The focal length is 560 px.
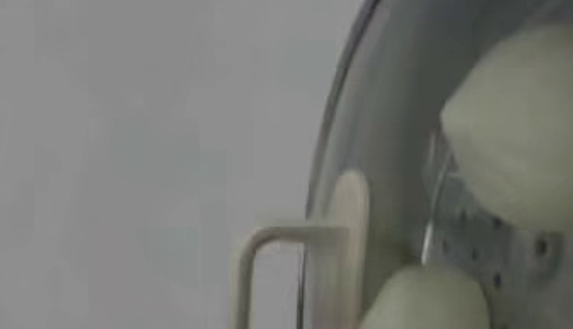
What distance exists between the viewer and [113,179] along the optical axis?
19.62 inches

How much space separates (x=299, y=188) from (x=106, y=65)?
0.210 meters

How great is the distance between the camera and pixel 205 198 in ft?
1.684

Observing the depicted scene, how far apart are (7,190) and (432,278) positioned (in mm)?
379

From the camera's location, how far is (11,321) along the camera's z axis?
18.54 inches

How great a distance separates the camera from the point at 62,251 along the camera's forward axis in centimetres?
48.5

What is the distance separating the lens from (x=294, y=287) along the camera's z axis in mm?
523

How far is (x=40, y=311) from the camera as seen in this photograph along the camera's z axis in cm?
47.7

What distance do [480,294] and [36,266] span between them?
0.377 m

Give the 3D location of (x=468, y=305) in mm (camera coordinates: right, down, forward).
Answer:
(85, 68, 277)

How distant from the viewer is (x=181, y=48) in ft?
1.698

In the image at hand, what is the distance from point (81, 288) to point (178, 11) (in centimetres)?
27.0

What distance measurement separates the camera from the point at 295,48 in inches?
21.22

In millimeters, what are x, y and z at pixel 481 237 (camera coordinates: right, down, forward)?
(94, 37, 289)

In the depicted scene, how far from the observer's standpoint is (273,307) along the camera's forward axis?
520 mm

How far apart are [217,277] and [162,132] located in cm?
14.3

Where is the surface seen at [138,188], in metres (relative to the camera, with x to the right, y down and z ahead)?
(-0.136, 0.022, 0.502)

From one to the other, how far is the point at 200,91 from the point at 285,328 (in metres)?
0.234
